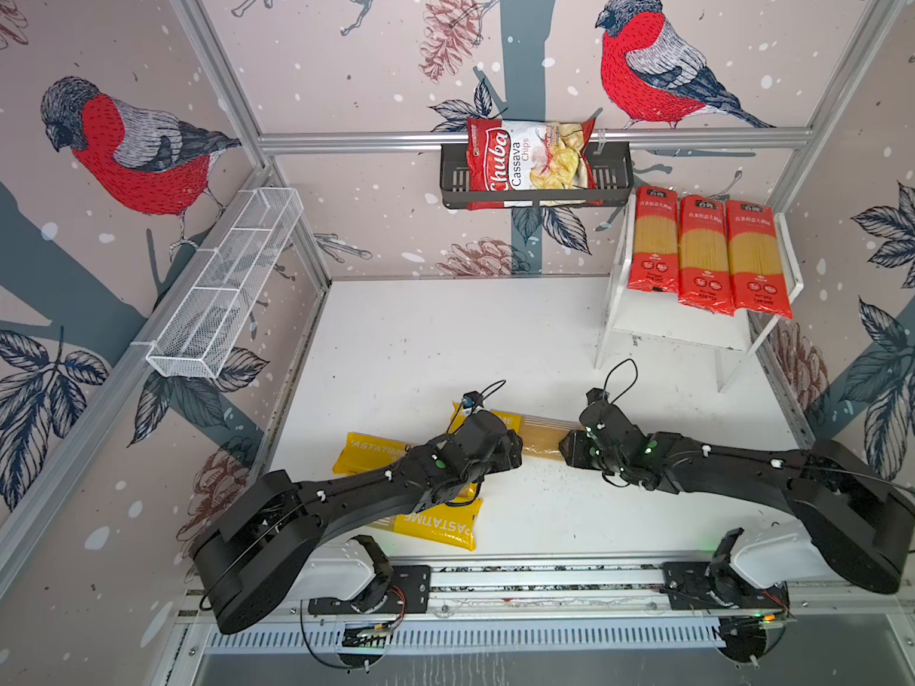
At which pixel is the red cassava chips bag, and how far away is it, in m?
(501, 154), 0.885 m
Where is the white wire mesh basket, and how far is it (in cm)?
(191, 342), 70.7 cm
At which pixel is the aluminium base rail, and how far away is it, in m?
(582, 590), 0.756 m
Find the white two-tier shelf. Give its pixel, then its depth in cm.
(734, 337), 90.1 cm
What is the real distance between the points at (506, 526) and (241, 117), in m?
0.970
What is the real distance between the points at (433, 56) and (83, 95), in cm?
54.6
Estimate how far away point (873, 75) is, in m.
0.831
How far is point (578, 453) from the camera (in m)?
0.779
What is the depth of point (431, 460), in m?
0.633
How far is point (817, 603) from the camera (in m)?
0.727
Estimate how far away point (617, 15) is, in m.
0.808
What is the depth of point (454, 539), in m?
0.792
